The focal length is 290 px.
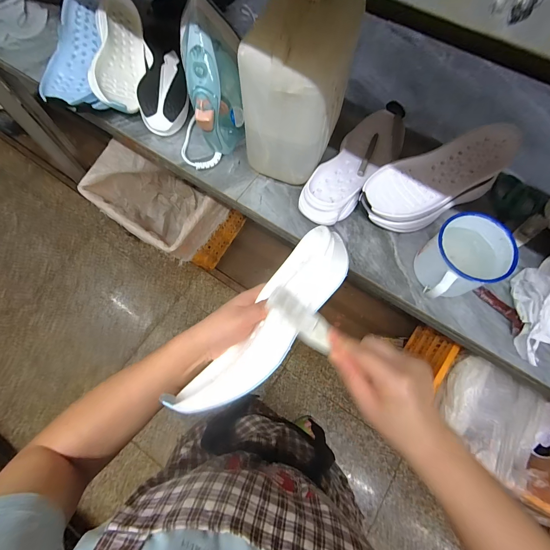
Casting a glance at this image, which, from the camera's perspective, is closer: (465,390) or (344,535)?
(344,535)

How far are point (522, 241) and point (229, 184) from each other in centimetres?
53.9

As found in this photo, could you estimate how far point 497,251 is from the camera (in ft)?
1.426

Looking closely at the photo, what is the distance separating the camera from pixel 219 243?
52.68 inches

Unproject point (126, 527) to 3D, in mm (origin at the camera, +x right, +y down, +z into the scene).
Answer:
(-98, 167, 192)

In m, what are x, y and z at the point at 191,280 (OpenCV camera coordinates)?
(-0.434, 0.030, 1.505)

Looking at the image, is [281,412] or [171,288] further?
[171,288]

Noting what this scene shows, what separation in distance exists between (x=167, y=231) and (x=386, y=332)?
1103 mm

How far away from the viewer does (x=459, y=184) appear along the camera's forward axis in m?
0.486

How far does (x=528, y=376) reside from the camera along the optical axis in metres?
0.446

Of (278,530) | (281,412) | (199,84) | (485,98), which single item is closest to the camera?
(278,530)

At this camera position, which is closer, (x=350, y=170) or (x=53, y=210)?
(x=350, y=170)

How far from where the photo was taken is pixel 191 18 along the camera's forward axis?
379 mm

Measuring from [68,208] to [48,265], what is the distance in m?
0.351

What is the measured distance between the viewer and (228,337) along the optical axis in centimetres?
33.2

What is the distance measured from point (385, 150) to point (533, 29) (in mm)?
422

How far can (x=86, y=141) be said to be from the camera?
1666mm

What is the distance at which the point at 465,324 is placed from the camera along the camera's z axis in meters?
0.469

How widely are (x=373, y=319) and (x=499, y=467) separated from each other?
66.3cm

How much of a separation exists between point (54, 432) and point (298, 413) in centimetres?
113.3

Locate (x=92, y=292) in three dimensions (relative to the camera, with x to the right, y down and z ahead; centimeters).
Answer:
(-93.5, 9.0, 148.7)

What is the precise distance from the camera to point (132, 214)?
1.126 m

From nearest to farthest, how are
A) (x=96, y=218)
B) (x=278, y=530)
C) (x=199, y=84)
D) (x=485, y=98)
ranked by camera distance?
(x=278, y=530) → (x=199, y=84) → (x=485, y=98) → (x=96, y=218)
